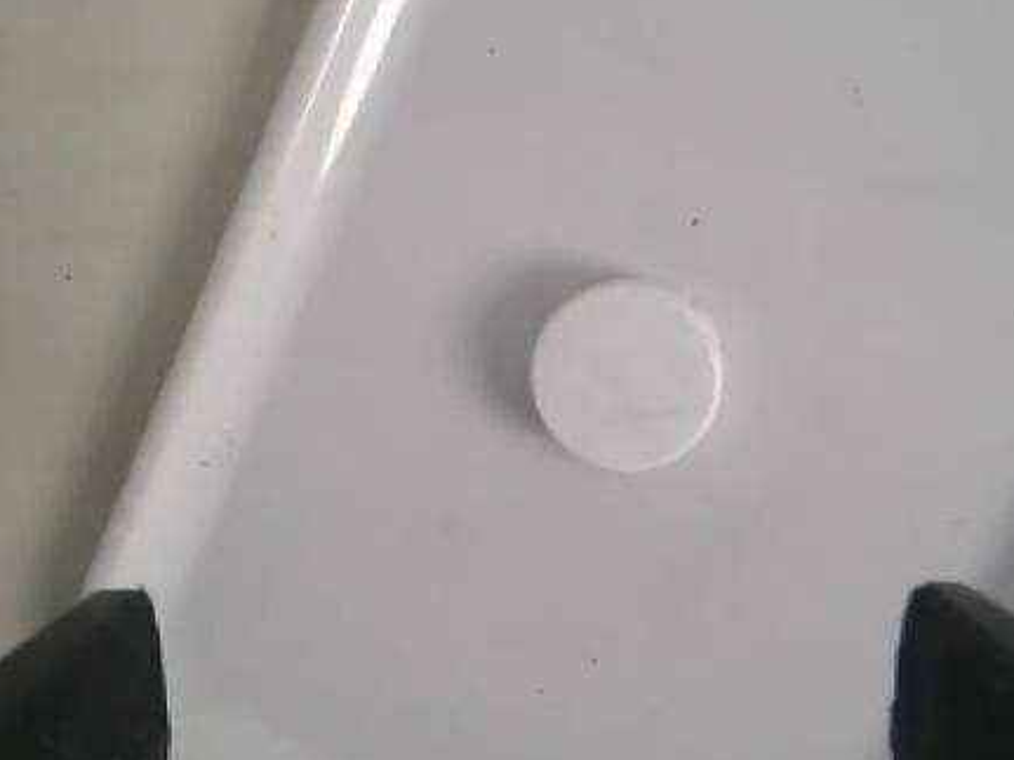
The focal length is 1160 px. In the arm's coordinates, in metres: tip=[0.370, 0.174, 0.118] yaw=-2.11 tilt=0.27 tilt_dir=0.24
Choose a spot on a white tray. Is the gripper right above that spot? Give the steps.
White tray: pixel (918, 100)
Where the gripper would land: (631, 415)
Error right in the image ≈ 0.054 m
Error up in the image ≈ 0.066 m
Image right, in the arm's axes = (cos(yaw), sin(yaw)) = (cos(-2.11), sin(-2.11)) = (-0.513, -0.858)
Image up, in the arm's axes = (-sin(yaw), cos(yaw)) = (0.858, -0.513)
Move = error right · image right + error up · image up = 0.054 · (-0.513, -0.858) + 0.066 · (0.858, -0.513) = (0.029, -0.080) m
New position = tip + move = (0.370, 0.174) + (0.029, -0.080) = (0.399, 0.094) m
Distance to move = √(0.029² + (-0.080)²) = 0.085 m
Lined up (within 0.02 m)? 0.085 ≥ 0.02, so no
